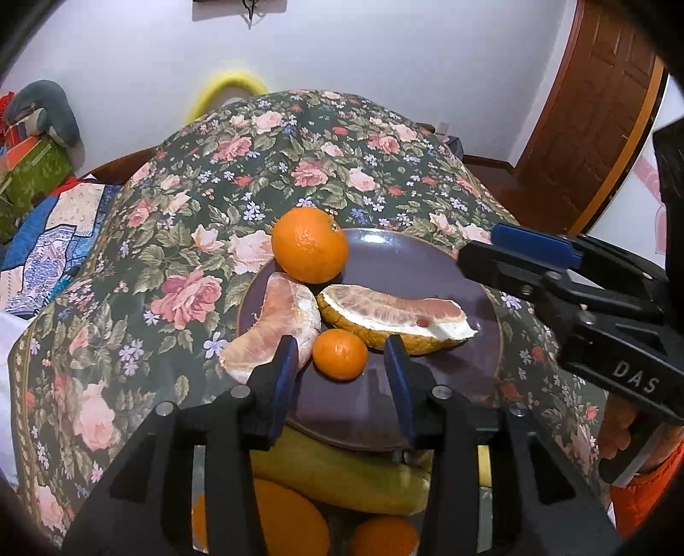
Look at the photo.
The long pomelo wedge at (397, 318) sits 6.7 in from the camera.
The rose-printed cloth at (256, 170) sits 11.9 in from the camera.
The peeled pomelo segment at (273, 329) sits 6.2 in from the camera.
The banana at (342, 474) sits 4.1 in from the camera.
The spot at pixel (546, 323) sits 2.9 in from the camera.
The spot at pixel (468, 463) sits 1.9 in from the camera.
